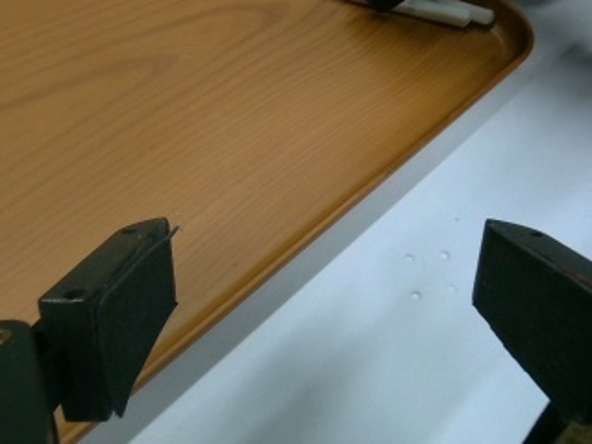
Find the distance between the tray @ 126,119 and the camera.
7 inches.
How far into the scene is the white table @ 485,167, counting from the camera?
7 inches.
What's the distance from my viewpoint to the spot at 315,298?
6 inches.
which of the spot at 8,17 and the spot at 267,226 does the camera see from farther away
The spot at 8,17.
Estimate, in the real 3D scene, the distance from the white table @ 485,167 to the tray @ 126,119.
7 inches.
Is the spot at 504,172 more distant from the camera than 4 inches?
Yep.
